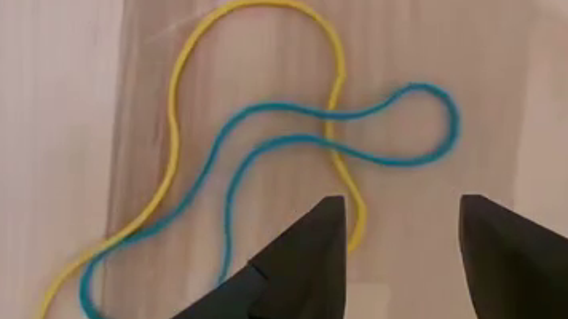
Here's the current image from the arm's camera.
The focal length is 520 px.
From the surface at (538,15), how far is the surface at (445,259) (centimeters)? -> 9.6 cm
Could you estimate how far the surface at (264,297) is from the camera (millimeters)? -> 65 mm
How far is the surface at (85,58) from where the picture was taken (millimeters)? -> 159 mm
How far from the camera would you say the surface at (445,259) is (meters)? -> 0.185 m
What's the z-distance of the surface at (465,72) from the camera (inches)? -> 7.0 in
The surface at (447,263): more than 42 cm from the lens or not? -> No
